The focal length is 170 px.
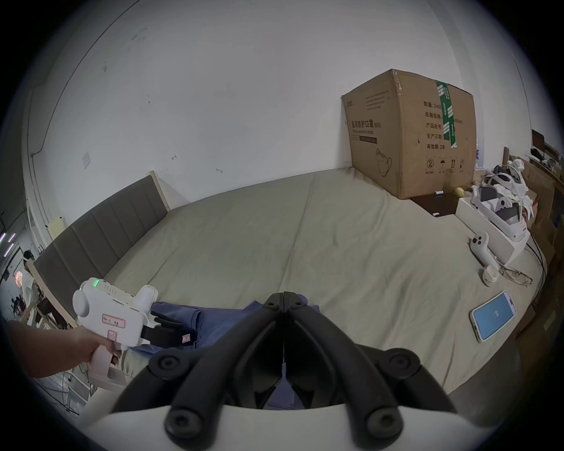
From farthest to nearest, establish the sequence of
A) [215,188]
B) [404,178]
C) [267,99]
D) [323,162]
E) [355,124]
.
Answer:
[215,188] → [323,162] → [267,99] → [355,124] → [404,178]

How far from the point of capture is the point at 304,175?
105.2cm

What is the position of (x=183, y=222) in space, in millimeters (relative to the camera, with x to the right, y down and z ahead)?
(-565, -21, 855)

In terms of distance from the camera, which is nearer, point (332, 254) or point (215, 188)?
point (332, 254)

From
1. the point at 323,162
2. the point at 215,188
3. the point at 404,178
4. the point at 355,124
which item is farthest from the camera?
the point at 215,188

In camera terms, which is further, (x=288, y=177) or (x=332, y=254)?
(x=288, y=177)

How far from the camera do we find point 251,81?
793 millimetres

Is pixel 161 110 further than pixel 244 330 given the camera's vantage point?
Yes

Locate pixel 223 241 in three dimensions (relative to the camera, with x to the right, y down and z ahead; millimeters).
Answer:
(-207, 55, 562)

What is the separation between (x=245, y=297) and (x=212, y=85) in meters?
1.249

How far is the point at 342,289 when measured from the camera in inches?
12.00

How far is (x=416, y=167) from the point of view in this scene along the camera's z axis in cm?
47.4

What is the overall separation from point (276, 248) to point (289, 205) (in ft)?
0.911

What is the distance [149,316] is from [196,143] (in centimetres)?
117.6

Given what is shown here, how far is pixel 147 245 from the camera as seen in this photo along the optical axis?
2.356 feet

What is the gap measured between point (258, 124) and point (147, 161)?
3.251 feet

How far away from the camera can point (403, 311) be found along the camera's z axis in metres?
0.220

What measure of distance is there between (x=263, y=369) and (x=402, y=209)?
0.612 metres

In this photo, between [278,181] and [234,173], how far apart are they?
1.098ft

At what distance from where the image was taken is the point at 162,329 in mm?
180

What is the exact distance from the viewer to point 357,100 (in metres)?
0.648

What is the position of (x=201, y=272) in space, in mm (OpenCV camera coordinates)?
(-238, 136, 443)

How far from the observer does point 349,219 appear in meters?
0.507
